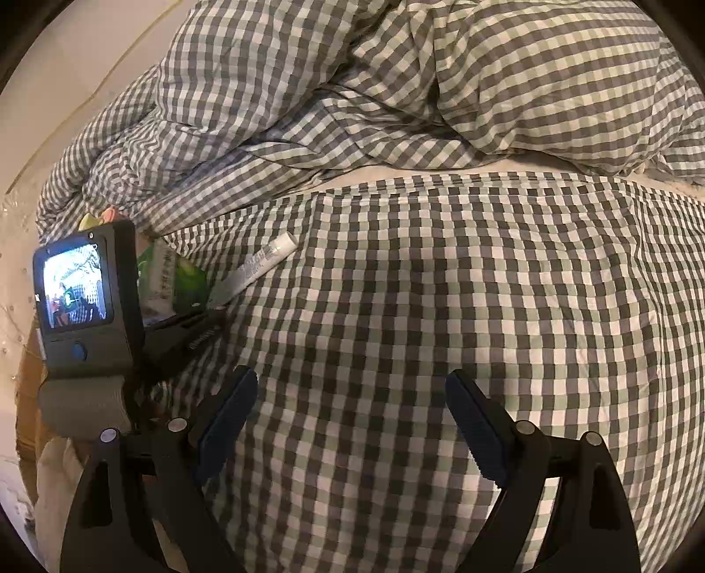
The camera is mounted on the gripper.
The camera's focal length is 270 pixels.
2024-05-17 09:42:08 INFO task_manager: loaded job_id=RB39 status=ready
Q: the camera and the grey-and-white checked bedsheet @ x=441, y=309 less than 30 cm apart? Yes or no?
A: Yes
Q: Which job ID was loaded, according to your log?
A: RB39
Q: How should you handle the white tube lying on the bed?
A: Grip gently, without squeezing it
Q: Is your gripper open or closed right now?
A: Wide open
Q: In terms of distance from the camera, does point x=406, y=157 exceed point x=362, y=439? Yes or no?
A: Yes
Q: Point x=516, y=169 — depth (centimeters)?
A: 20.6 cm
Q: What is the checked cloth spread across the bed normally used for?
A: It is normally used to cover a mattress so someone can sleep on it.
